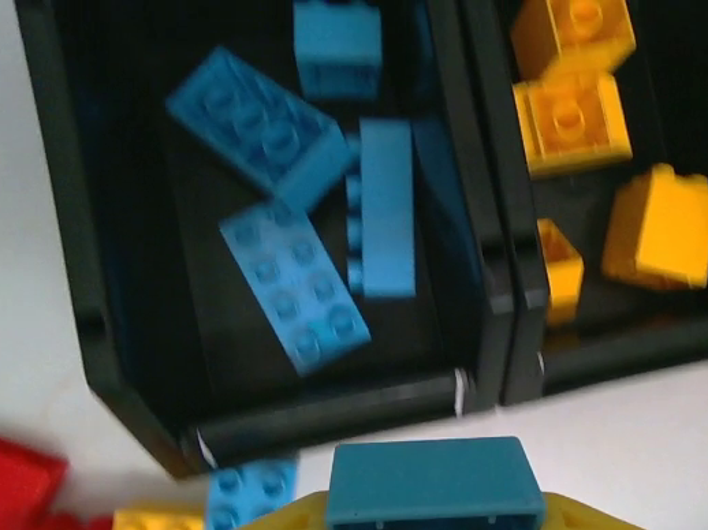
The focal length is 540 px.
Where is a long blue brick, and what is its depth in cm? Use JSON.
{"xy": [283, 144], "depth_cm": 18.5}
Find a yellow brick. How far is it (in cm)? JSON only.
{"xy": [660, 245], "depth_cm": 21.2}
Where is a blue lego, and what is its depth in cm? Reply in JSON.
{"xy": [435, 522], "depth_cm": 7.9}
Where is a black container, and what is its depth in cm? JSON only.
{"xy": [186, 361], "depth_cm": 19.7}
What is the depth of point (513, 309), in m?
0.158
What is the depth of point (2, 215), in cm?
21.0
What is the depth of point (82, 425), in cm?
21.3
